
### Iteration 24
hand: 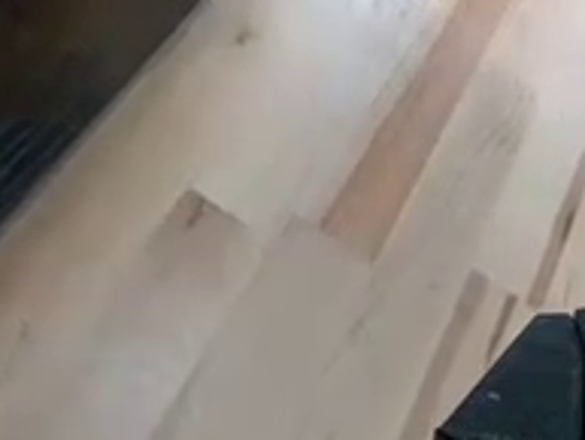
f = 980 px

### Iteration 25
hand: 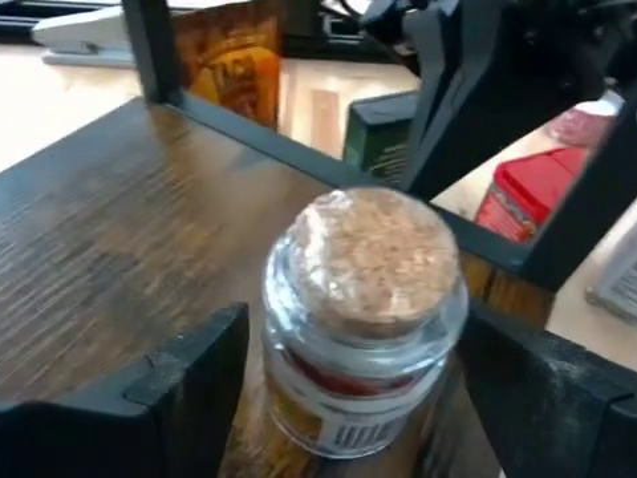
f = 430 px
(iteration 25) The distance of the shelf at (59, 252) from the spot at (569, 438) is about 0.147 metres.
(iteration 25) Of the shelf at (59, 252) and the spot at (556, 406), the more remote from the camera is the shelf at (59, 252).

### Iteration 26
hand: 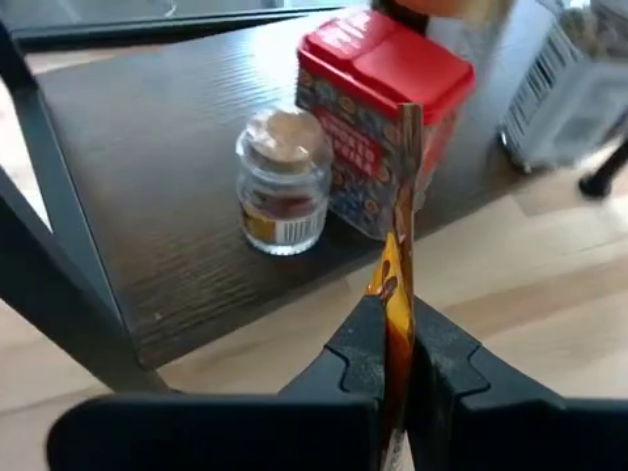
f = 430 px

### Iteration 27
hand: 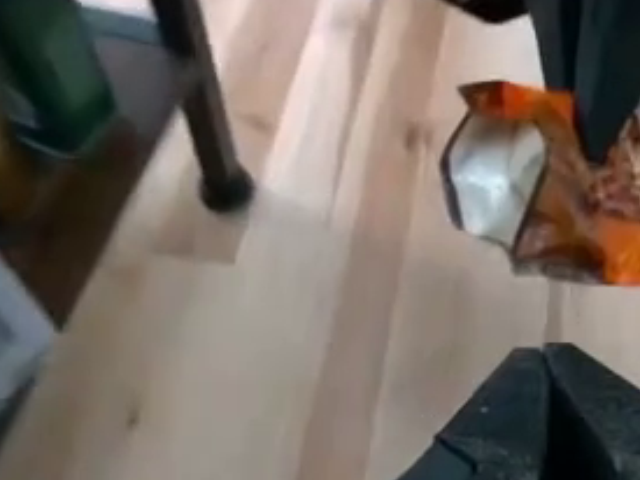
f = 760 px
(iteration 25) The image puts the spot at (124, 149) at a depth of 0.178 metres.
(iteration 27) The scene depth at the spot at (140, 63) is 0.342 metres.
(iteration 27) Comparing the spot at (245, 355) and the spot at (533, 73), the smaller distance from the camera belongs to the spot at (245, 355).
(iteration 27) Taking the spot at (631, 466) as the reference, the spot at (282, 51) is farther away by 0.441 metres.
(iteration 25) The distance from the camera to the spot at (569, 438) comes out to 0.064 metres.
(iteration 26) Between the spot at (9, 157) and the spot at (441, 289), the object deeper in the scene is the spot at (9, 157).
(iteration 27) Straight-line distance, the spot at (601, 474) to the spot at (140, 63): 0.306 metres.
